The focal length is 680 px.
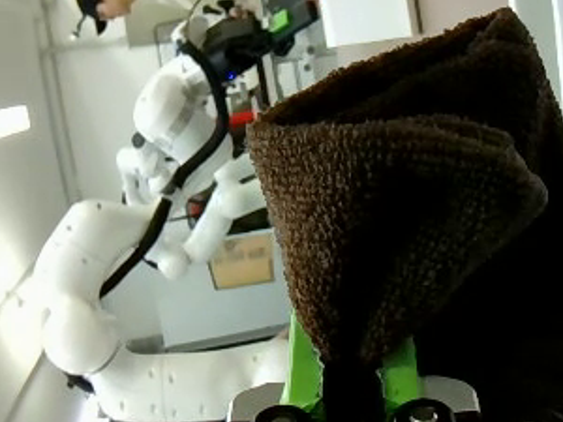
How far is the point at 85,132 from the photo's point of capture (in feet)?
20.269

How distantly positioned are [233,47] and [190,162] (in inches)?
7.90

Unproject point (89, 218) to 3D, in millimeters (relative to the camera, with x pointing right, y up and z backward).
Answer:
(-299, -15, -1041)

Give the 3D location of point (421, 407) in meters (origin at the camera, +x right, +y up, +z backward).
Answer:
(0.022, -0.032, -0.106)

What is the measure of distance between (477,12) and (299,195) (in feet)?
1.642

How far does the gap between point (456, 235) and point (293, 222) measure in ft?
0.097

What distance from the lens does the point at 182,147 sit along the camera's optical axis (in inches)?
43.86

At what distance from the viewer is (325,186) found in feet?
0.388

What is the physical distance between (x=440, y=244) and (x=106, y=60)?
6.463 meters

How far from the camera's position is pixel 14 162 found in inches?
187.64

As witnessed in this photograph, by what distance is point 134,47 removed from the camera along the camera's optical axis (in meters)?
6.227

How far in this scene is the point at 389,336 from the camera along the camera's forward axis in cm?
12.3

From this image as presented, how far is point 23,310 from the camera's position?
434.4cm

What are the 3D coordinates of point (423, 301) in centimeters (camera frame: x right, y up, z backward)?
(2.5, -1.7, -12.2)

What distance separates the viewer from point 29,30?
18.601 ft

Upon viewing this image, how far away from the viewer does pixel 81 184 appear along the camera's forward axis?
20.249 ft
